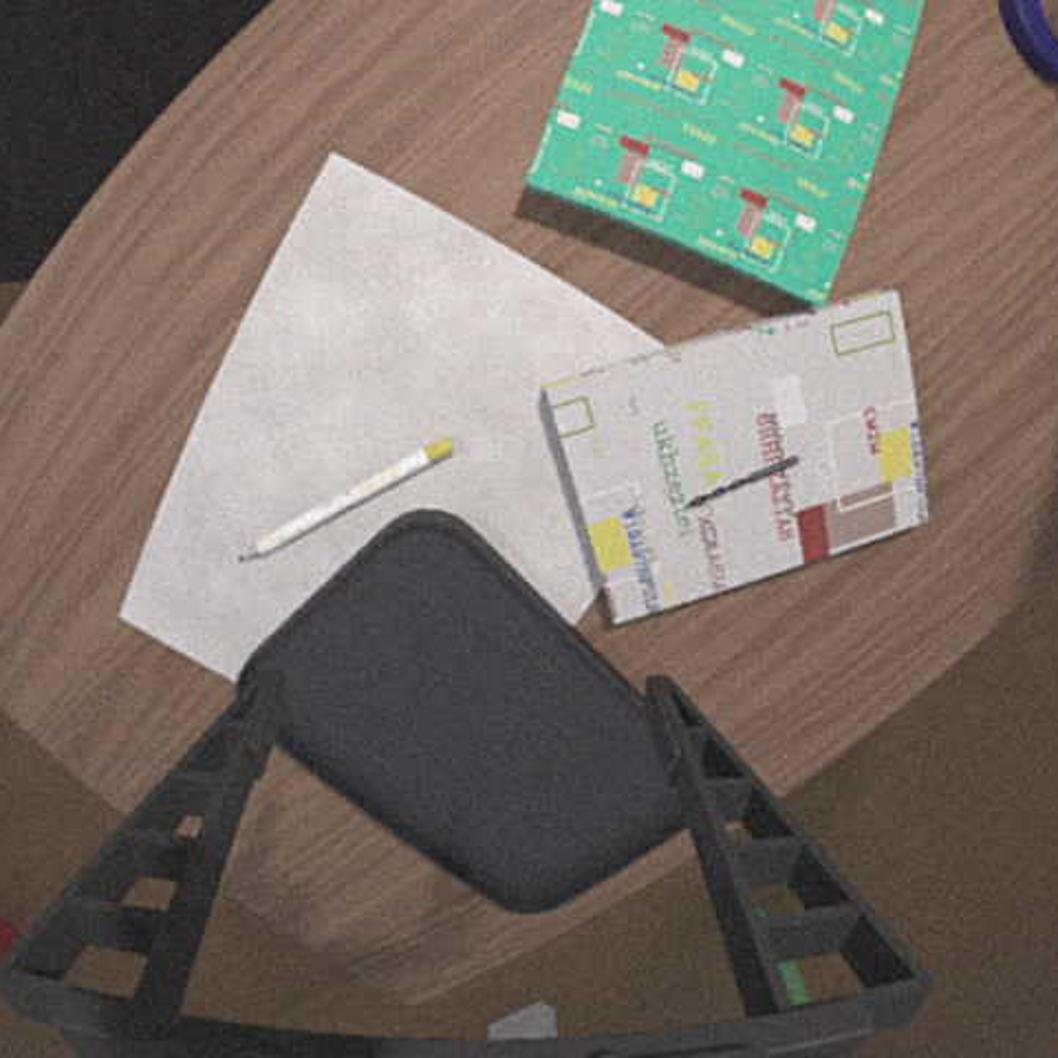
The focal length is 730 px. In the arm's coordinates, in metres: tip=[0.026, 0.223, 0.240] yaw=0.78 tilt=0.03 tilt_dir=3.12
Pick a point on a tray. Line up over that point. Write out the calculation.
Tray: at (470, 717)
Where the gripper would land: (478, 433)
Gap right in the picture ≈ -0.002 m
Gap up in the picture ≈ -0.178 m
Picture right, in the arm's axes = (cos(yaw), sin(yaw)) = (cos(0.78), sin(0.78)) = (0.711, 0.703)
Picture up, in the arm's axes = (-sin(yaw), cos(yaw)) = (-0.703, 0.711)
Move = gap right × picture right + gap up × picture up = -0.002 × (0.711, 0.703) + (-0.178) × (-0.703, 0.711) = (0.124, -0.128) m
New position = tip + move = (0.026, 0.223) + (0.124, -0.128) = (0.150, 0.095) m
Distance to move = √(0.124² + (-0.128)²) = 0.178 m
Already lined up (within 0.02 m)? 0.178 ≥ 0.02, so no
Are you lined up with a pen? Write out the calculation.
Pen: at (351, 497)
Where the gripper would land: (478, 433)
Gap right in the picture ≈ -0.068 m
Gap up in the picture ≈ -0.034 m
Picture right, in the arm's axes = (cos(yaw), sin(yaw)) = (cos(0.78), sin(0.78)) = (0.711, 0.703)
Picture up, in the arm's axes = (-sin(yaw), cos(yaw)) = (-0.703, 0.711)
Move = gap right × picture right + gap up × picture up = -0.068 × (0.711, 0.703) + (-0.034) × (-0.703, 0.711) = (-0.024, -0.072) m
New position = tip + move = (0.026, 0.223) + (-0.024, -0.072) = (0.002, 0.151) m
Distance to move = √((-0.024)² + (-0.072)²) = 0.076 m
Lined up (within 0.02 m)? 0.076 ≥ 0.02, so no
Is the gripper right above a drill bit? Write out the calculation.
Drill bit: at (752, 479)
Where the gripper would land: (478, 433)
Gap right in the picture ≈ 0.145 m
Gap up in the picture ≈ -0.014 m
Picture right, in the arm's axes = (cos(yaw), sin(yaw)) = (cos(0.78), sin(0.78)) = (0.711, 0.703)
Picture up, in the arm's axes = (-sin(yaw), cos(yaw)) = (-0.703, 0.711)
Move = gap right × picture right + gap up × picture up = 0.145 × (0.711, 0.703) + (-0.014) × (-0.703, 0.711) = (0.113, 0.092) m
New position = tip + move = (0.026, 0.223) + (0.113, 0.092) = (0.139, 0.315) m
Distance to move = √(0.113² + 0.092²) = 0.146 m
Lined up (within 0.02 m)? 0.146 ≥ 0.02, so no
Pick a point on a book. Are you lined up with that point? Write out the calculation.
Book: at (735, 430)
Where the gripper would land: (478, 433)
Gap right in the picture ≈ 0.134 m
Gap up in the picture ≈ 0.010 m
Picture right, in the arm's axes = (cos(yaw), sin(yaw)) = (cos(0.78), sin(0.78)) = (0.711, 0.703)
Picture up, in the arm's axes = (-sin(yaw), cos(yaw)) = (-0.703, 0.711)
Move = gap right × picture right + gap up × picture up = 0.134 × (0.711, 0.703) + 0.010 × (-0.703, 0.711) = (0.088, 0.101) m
New position = tip + move = (0.026, 0.223) + (0.088, 0.101) = (0.114, 0.324) m
Distance to move = √(0.088² + 0.101²) = 0.134 m
Lined up (within 0.02 m)? 0.134 ≥ 0.02, so no
